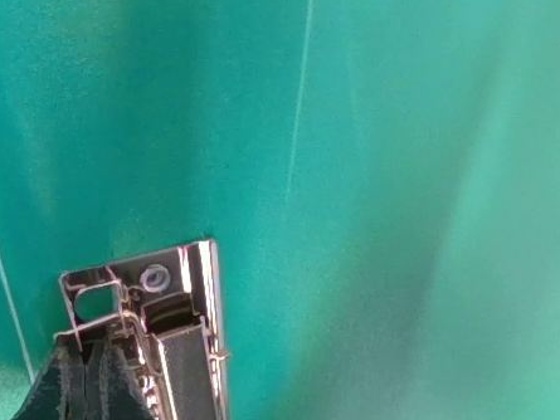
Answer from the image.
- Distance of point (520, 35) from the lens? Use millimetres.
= 170
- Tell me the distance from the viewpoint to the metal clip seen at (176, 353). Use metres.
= 0.153
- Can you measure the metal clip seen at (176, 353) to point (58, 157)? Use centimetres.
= 4.7
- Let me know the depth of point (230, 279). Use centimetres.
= 15.8
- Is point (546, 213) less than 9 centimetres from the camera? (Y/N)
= N
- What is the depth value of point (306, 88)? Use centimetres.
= 14.7
